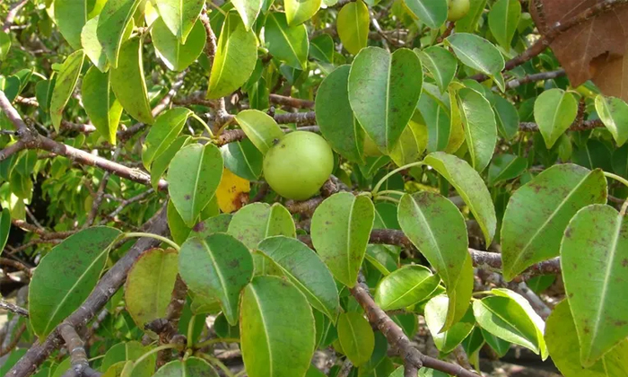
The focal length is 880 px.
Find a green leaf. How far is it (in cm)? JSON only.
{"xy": [440, 245], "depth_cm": 39.7}
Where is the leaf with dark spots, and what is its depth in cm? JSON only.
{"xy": [216, 269], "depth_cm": 36.6}
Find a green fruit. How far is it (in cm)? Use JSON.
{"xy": [298, 165], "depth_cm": 49.3}
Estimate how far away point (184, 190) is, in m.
0.447
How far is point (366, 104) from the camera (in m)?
0.432
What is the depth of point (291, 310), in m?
0.359
